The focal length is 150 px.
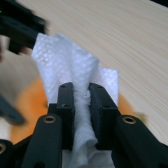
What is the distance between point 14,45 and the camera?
0.173m

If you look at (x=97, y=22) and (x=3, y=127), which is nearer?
(x=3, y=127)

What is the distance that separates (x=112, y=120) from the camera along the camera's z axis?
0.075 metres

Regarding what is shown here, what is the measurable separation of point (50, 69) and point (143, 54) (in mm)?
256

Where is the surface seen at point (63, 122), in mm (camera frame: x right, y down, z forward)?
(-10, 19, 73)

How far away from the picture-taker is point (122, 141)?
6.3cm

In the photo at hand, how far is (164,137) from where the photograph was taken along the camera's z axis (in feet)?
0.708

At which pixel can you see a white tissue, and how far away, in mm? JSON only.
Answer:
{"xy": [71, 66], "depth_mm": 118}

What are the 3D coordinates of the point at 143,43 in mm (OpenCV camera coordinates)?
(127, -87, 345)

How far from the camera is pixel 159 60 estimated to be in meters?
0.315

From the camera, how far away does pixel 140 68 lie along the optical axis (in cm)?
29.6

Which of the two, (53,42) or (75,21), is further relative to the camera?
(75,21)

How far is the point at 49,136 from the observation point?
56 mm

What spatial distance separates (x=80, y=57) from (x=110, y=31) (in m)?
0.280

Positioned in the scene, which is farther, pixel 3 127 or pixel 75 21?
pixel 75 21

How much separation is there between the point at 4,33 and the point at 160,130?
0.231m

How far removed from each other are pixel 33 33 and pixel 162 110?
212 millimetres

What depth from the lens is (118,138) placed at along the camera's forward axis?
68 mm
